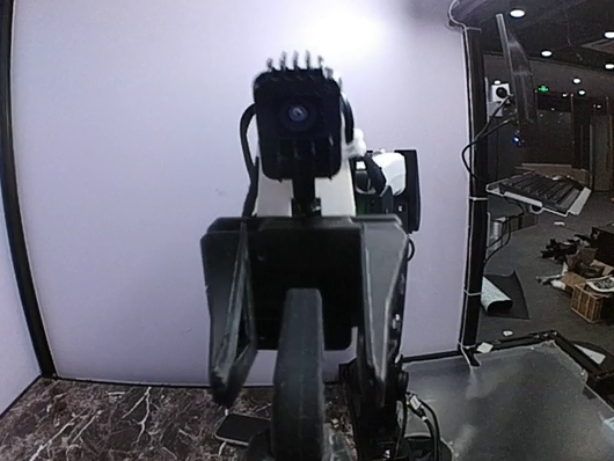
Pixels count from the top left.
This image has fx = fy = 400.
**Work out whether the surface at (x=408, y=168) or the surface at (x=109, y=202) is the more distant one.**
surface at (x=109, y=202)

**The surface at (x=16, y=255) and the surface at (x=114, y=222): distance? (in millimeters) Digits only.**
278

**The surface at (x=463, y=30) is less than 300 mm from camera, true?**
no

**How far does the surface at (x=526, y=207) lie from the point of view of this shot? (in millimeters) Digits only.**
732

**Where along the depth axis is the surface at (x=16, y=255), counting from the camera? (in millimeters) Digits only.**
748

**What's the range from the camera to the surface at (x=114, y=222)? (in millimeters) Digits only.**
763

